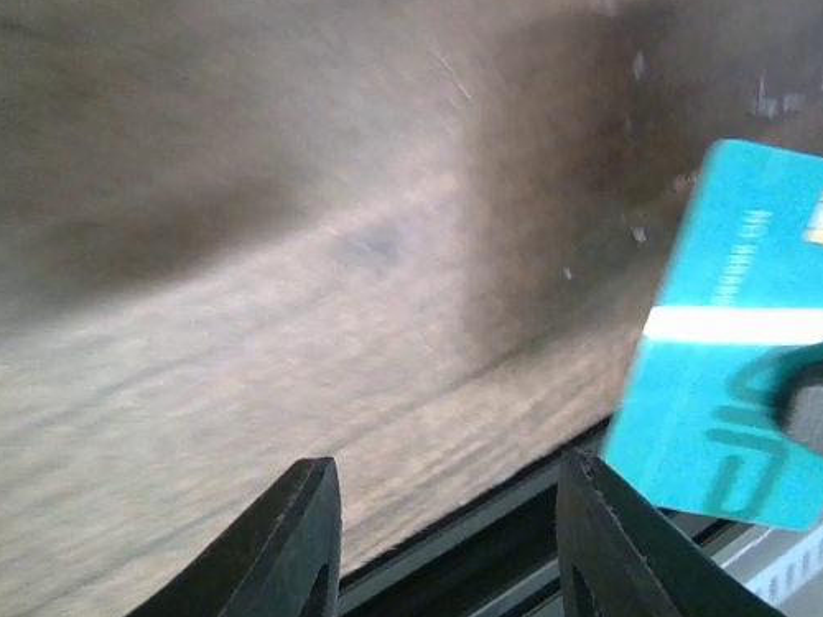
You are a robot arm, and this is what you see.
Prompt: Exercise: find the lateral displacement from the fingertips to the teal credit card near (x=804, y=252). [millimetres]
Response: right 69 mm

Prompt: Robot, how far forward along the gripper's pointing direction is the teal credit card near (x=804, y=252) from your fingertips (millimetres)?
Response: 43 mm

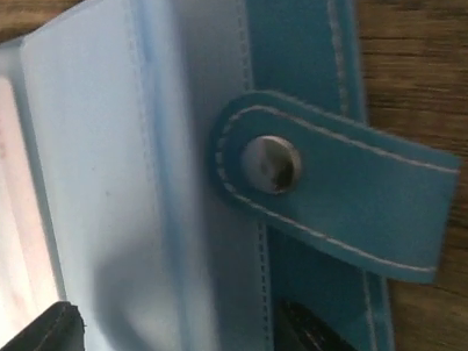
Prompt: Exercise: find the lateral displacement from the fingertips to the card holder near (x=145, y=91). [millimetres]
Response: left 6 mm

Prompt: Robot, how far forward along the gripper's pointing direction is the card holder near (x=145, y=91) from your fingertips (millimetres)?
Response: 5 mm

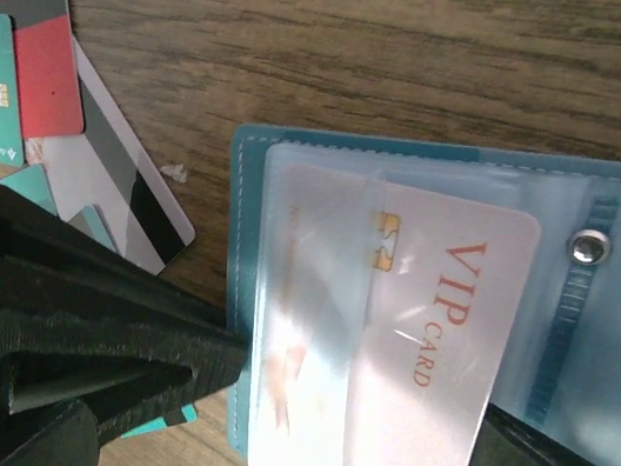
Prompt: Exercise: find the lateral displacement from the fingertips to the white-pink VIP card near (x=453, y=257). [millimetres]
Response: right 32 mm

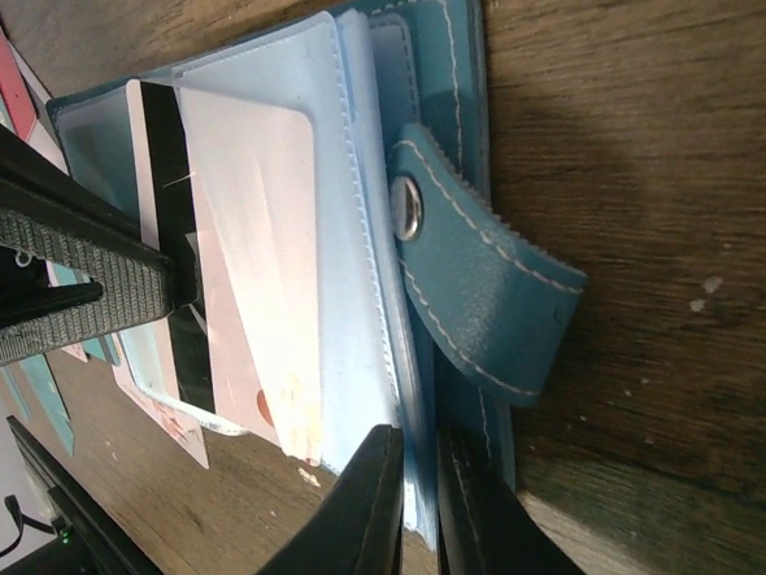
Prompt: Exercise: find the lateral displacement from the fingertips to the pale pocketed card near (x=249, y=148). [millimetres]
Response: left 33 mm

